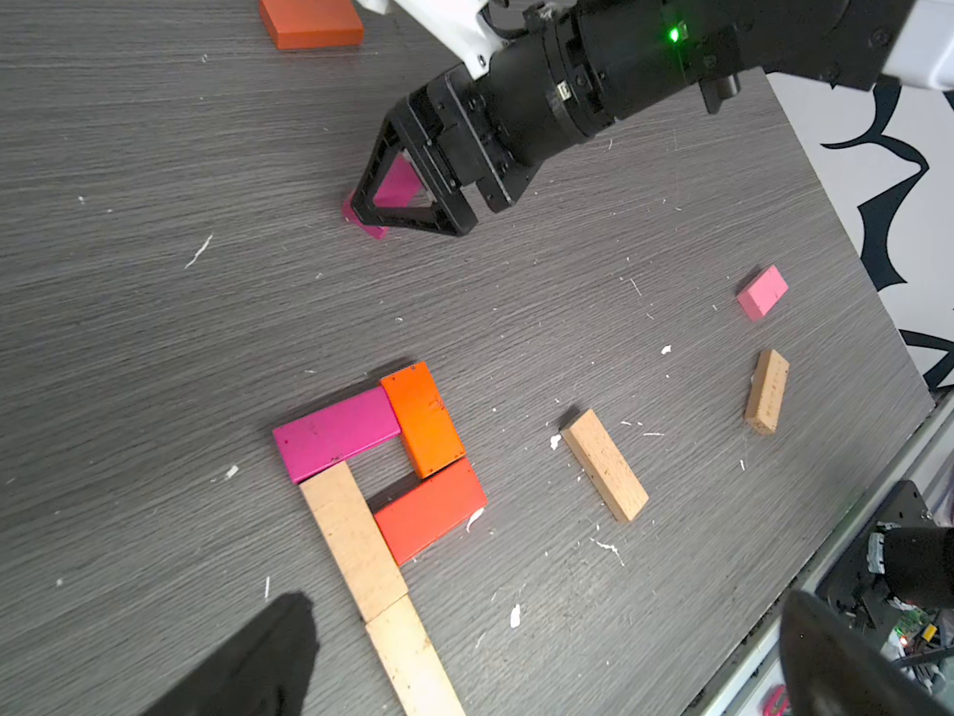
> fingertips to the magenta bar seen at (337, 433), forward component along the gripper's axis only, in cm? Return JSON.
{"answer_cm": 15.3}
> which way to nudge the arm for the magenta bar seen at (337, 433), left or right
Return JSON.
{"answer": "left"}
